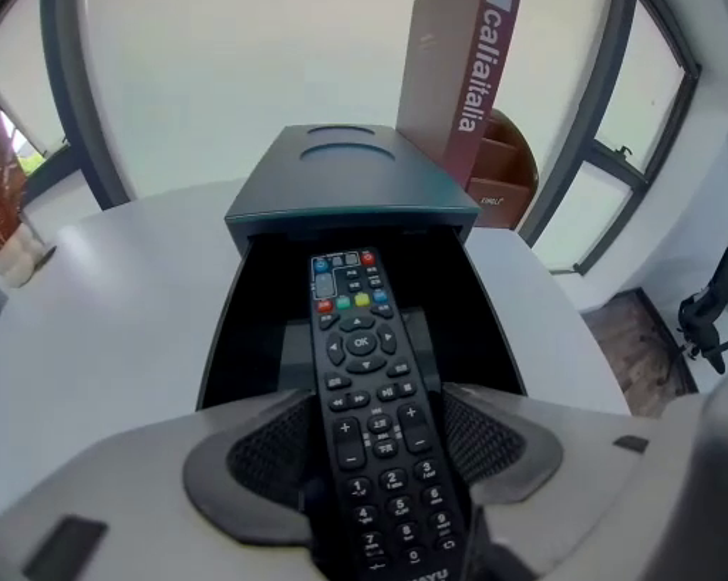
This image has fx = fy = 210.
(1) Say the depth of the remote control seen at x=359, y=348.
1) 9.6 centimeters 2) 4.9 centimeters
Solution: 1
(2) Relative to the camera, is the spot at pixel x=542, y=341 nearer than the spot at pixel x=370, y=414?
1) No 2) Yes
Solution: 1
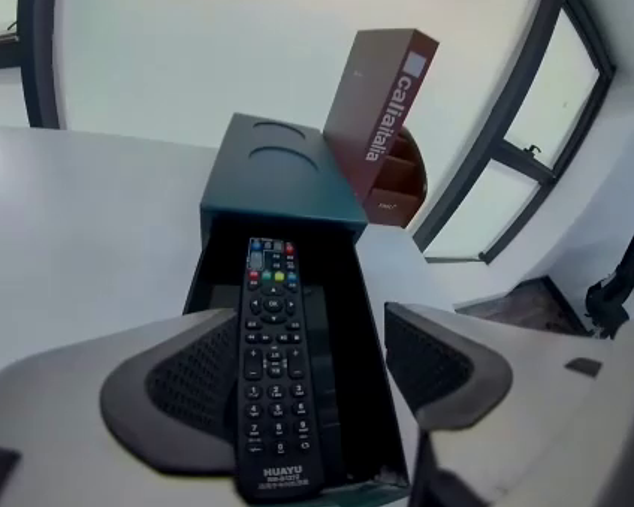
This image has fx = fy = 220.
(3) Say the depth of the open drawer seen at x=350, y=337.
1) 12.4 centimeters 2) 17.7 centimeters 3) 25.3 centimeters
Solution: 2
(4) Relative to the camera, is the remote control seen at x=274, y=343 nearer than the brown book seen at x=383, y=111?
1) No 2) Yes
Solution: 2
